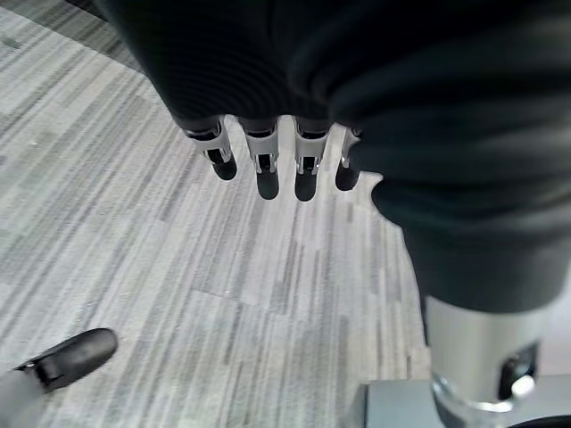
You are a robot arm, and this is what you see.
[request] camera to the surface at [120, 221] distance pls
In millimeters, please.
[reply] 548mm
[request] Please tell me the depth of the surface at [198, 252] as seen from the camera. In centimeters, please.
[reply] 59.2cm
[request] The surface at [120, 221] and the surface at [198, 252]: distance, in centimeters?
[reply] 15.9cm
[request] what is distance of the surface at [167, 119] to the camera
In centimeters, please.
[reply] 70.5cm
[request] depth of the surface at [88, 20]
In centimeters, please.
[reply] 72.7cm
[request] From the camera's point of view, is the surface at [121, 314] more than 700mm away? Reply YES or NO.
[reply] NO
